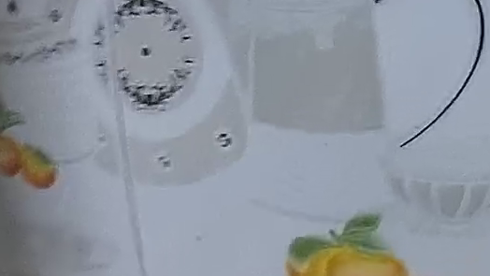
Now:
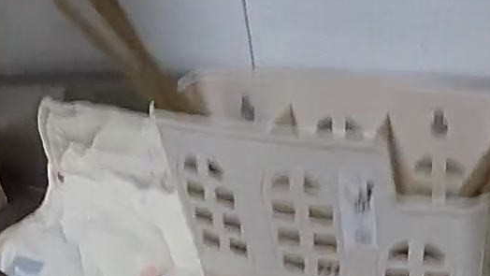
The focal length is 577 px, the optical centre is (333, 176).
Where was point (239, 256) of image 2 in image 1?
out of view
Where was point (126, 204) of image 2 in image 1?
out of view
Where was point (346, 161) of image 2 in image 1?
out of view
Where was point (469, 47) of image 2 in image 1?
out of view
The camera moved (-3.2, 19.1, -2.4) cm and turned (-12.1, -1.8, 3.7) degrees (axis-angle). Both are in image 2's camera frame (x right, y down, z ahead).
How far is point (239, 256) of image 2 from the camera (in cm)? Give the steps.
Same point in image 1: out of view, so can't triangulate
Depth: about 35.4 cm
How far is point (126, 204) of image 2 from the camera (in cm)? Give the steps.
Same point in image 1: out of view, so can't triangulate
Depth: about 47.2 cm
